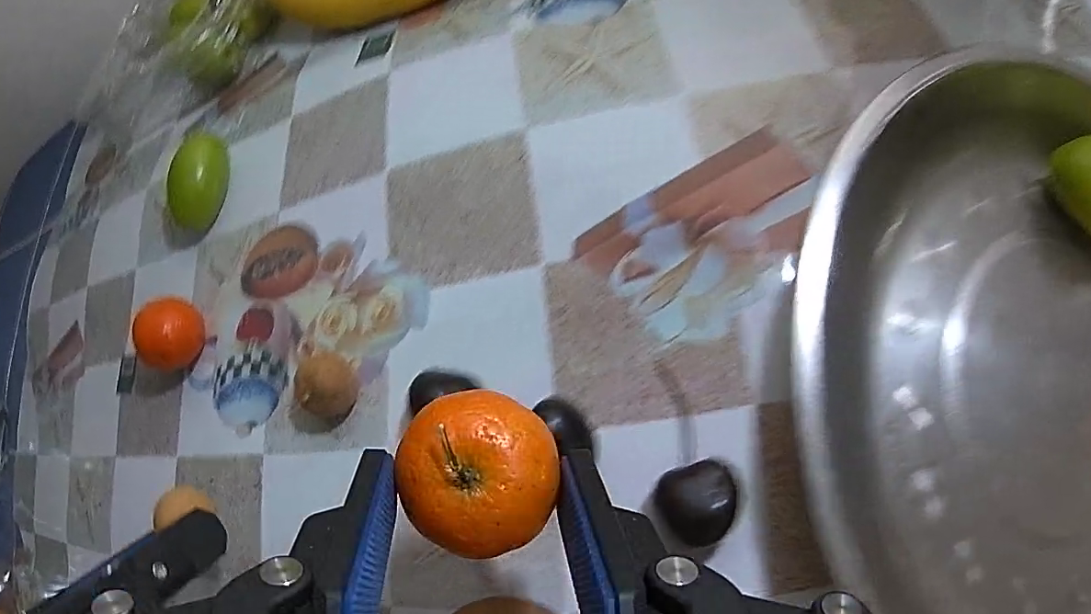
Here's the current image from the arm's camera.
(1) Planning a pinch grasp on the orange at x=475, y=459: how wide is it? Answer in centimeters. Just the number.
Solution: 3.5
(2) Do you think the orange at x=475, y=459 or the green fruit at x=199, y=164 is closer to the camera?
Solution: orange
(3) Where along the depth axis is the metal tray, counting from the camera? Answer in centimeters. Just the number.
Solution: 14.1
